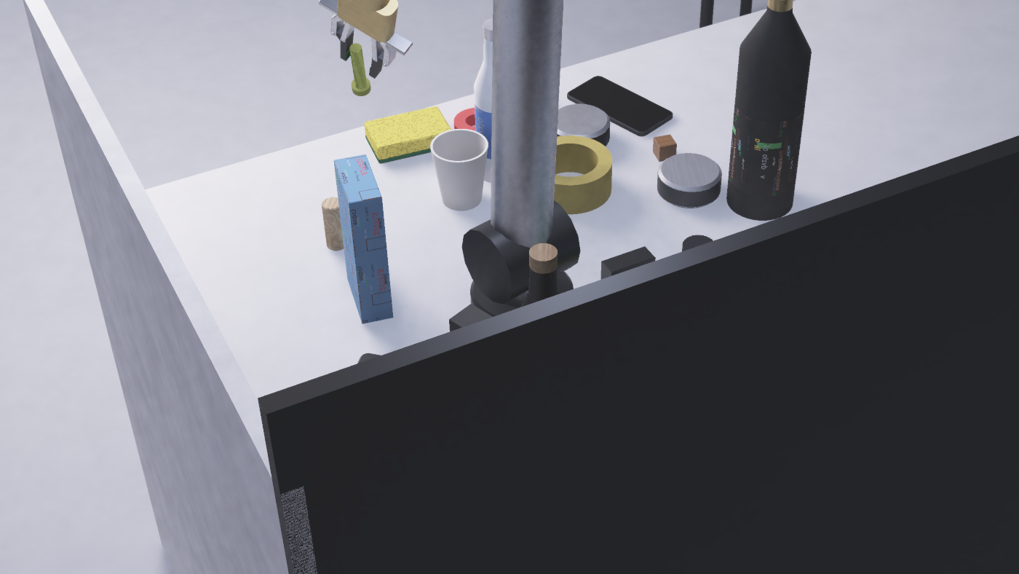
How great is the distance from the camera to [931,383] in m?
1.589

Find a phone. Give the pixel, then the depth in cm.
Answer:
(621,105), 222.3 cm

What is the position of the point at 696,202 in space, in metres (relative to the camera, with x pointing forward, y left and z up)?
(2.039, -0.247, 0.111)

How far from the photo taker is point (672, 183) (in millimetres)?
2034

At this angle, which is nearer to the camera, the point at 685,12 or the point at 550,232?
the point at 550,232

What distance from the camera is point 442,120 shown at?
2.170 meters

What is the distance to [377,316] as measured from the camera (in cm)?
188.5

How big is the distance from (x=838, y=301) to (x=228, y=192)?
0.965 metres

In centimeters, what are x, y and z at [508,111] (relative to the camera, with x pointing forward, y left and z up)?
(166.1, 0.1, 18.9)

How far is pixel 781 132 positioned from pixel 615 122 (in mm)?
326

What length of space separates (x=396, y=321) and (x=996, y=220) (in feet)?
2.429

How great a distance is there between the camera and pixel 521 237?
1.778 metres

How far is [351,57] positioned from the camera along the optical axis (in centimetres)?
195.3

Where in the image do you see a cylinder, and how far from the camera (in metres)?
[332, 223], 1.966 metres

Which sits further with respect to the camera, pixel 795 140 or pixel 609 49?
pixel 609 49

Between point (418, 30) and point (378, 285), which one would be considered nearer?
point (378, 285)

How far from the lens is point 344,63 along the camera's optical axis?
3.649m

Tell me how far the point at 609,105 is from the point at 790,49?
0.405m

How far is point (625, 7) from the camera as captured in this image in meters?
3.819
